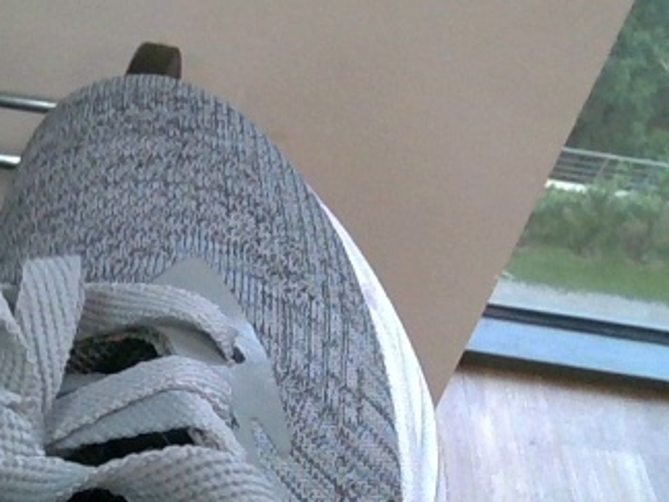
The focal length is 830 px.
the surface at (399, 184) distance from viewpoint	0.556 m
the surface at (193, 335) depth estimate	0.119 m
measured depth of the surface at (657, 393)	1.269 m
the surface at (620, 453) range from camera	1.154 m
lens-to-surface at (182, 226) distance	0.159 m
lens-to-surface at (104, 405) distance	0.094 m
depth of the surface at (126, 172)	0.173 m
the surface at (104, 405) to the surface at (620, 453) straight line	1.166 m
